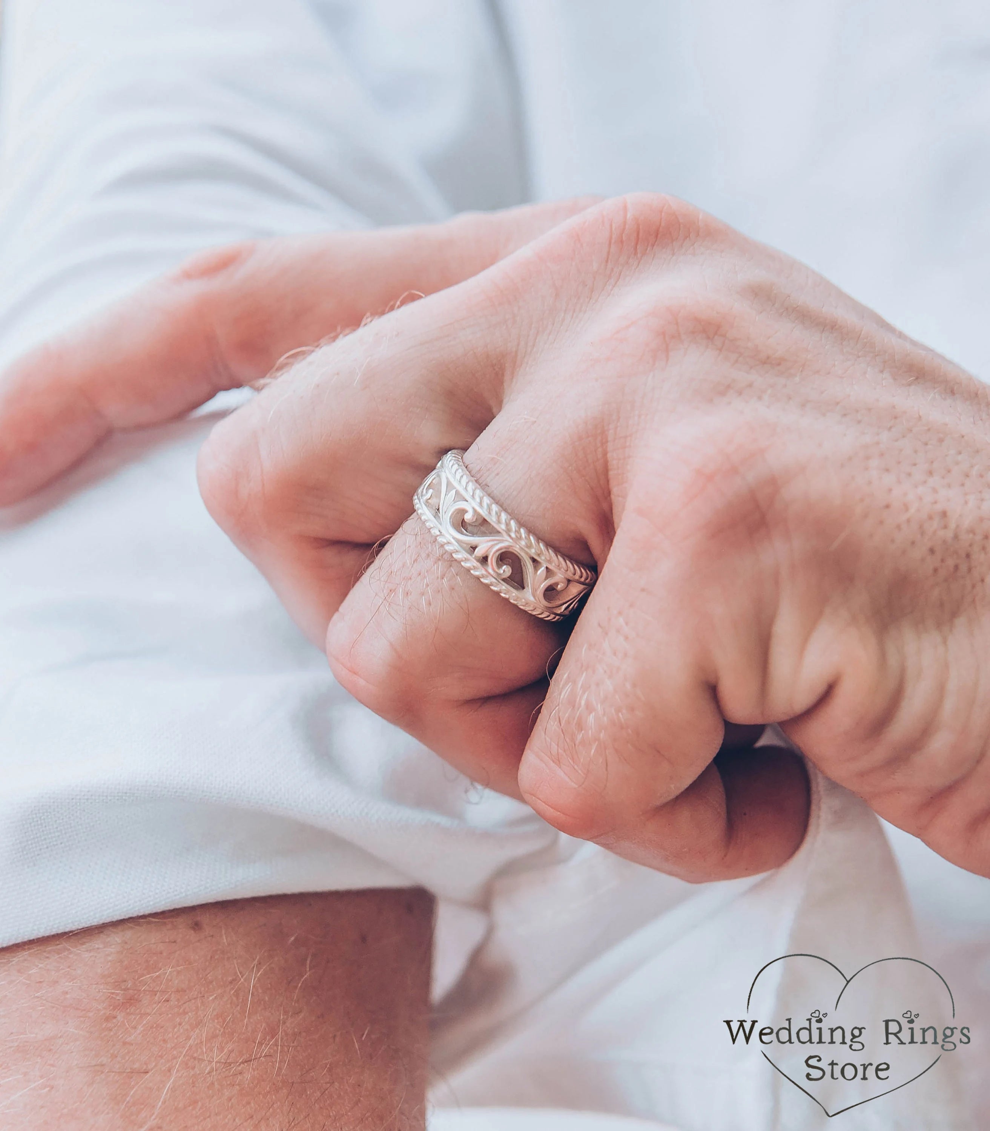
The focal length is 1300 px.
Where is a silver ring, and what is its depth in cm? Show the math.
Position in the image: (499, 544)
Edges: (424, 481), (574, 610)
Span in pixels = √((574 − 424)² + (610 − 481)²) = 198 px
True span ≈ 2.1 cm
Depth = focal length × true span / span in pixels = 1300 × 2.1 / 198 = 13.8 cm
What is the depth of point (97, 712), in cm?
15.8
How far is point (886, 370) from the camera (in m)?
0.140
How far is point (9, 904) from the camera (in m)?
0.150
